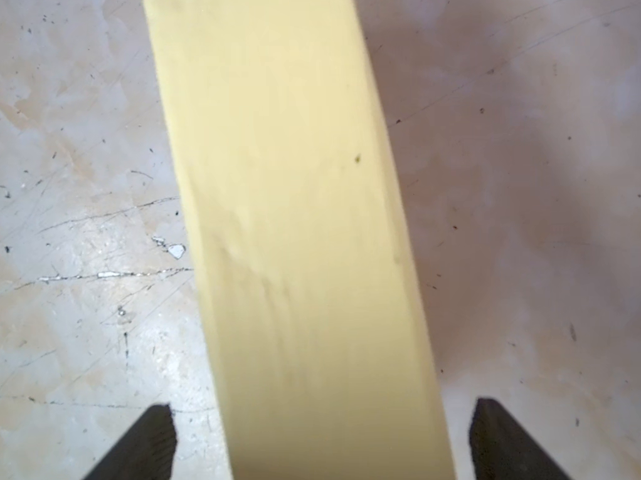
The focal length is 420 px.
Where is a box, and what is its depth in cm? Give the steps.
Pixel: (280, 151)
Opposite edges: (191, 256), (404, 214)
Apparent size = √((404 − 191)² + (256 − 214)²) = 217 px
True size ≈ 4.1 cm
Depth = focal length × true size ÷ apparent size = 420 × 4.1 ÷ 217 = 7.9 cm
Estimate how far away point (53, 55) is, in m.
0.191
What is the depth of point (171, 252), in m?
0.186
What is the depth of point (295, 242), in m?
0.079
